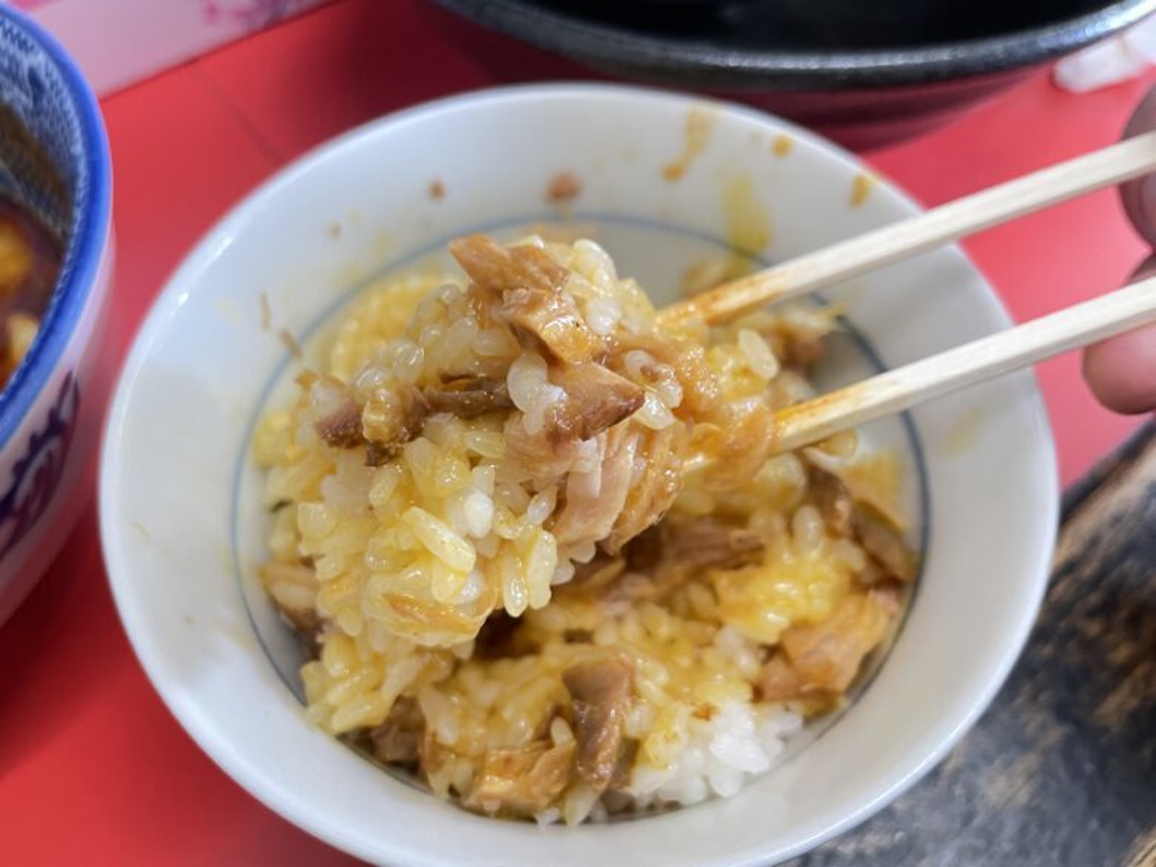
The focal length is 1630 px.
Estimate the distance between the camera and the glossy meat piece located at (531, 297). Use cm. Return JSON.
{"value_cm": 16.3}
